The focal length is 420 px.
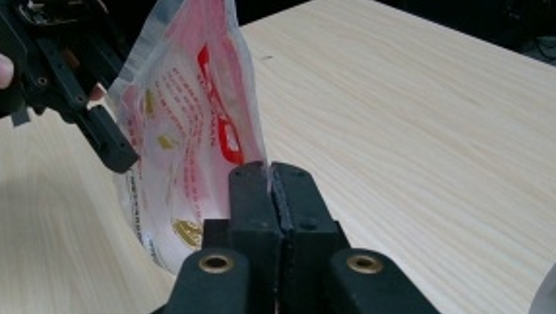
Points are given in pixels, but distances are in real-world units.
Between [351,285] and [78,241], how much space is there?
337 mm

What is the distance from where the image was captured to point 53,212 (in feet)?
1.226

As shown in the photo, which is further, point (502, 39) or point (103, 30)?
point (502, 39)

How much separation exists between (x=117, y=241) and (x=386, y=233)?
219 millimetres

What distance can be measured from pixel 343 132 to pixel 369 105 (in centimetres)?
5.3

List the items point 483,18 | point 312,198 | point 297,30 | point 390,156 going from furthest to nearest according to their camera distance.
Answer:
point 483,18 → point 297,30 → point 390,156 → point 312,198

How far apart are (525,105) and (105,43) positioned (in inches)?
15.62

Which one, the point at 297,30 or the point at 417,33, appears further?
the point at 297,30

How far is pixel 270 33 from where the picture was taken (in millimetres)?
610

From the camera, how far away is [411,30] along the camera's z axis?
582 mm

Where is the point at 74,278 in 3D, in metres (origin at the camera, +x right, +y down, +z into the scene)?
(-0.162, 0.097, 0.317)

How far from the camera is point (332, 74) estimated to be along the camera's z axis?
1.683 ft

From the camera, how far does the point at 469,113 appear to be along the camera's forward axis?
0.440 m

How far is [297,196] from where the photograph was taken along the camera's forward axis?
3.61 inches

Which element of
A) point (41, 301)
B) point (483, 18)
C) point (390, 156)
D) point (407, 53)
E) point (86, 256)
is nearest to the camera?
point (41, 301)

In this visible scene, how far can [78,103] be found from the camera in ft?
0.756

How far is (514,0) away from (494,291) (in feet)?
5.296

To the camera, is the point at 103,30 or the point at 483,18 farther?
the point at 483,18

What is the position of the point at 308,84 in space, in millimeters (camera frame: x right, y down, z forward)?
(35, -85, 503)

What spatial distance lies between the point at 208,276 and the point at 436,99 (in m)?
0.437

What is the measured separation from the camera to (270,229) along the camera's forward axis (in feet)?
0.260

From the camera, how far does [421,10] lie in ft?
5.137

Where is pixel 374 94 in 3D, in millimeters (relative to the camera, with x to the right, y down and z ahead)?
(104, -68, 477)
